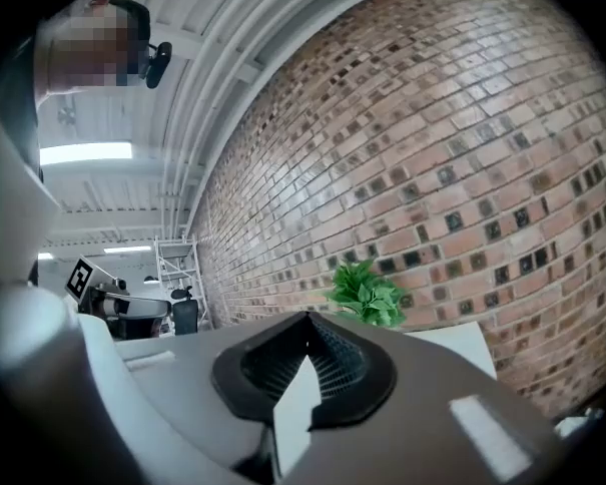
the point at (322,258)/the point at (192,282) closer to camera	The point at (322,258).
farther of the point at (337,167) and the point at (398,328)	The point at (337,167).
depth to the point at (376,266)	17.5 in.
